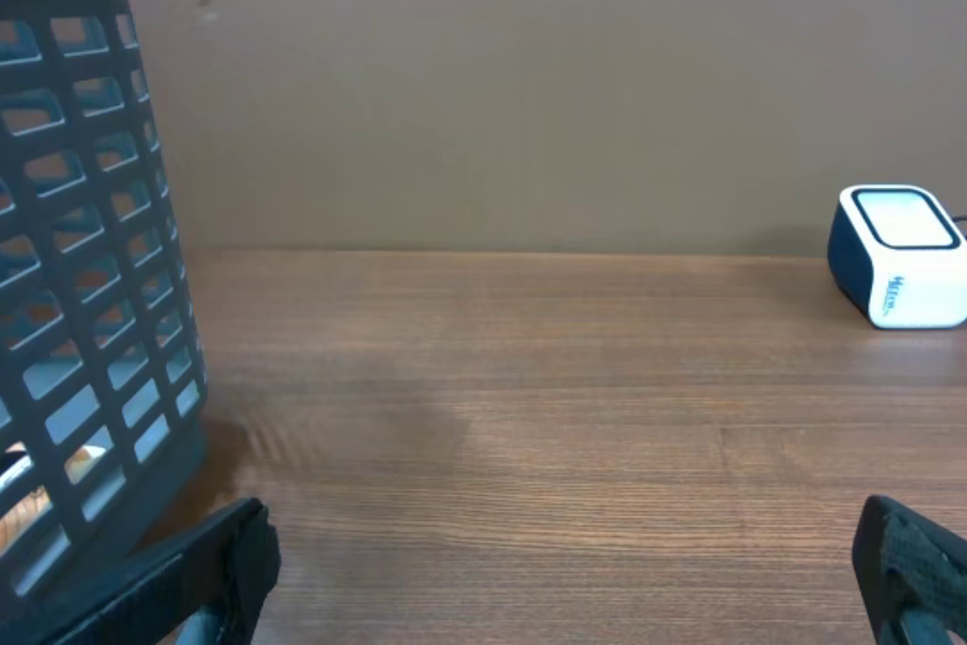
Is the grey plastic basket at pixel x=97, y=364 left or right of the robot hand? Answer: Left.
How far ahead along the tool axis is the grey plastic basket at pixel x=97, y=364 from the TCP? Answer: It's 13.2 cm.
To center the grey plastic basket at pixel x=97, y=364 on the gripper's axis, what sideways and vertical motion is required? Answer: Go 19.1 cm left and 4.6 cm down.
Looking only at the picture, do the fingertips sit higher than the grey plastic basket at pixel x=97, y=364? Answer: No.
